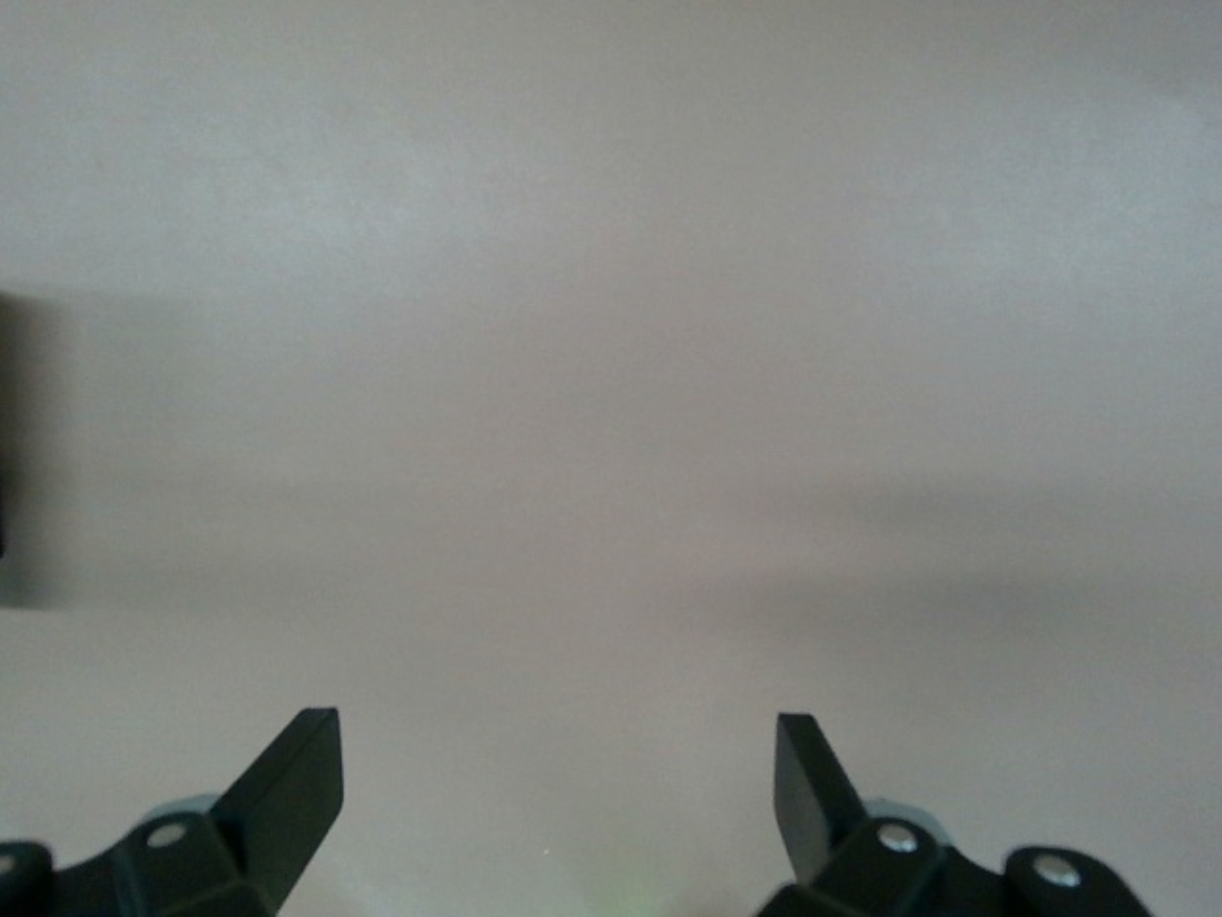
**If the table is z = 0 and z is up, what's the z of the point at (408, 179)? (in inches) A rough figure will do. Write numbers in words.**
zero inches

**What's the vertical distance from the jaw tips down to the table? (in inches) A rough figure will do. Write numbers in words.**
sixteen inches

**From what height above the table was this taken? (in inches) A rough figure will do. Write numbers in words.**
twenty-two inches

